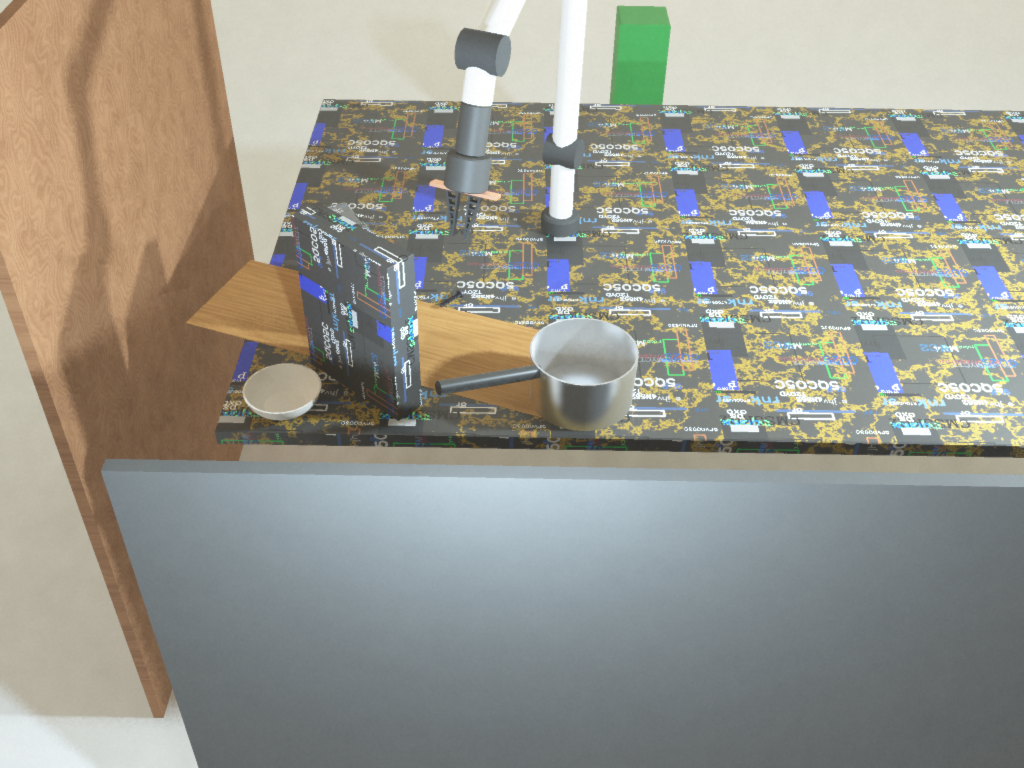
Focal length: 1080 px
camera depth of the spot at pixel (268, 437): 1.69 m.
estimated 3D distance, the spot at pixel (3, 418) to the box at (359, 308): 1.68 m.
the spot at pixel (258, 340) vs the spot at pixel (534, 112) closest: The spot at pixel (258, 340).
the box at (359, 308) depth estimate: 1.61 m.
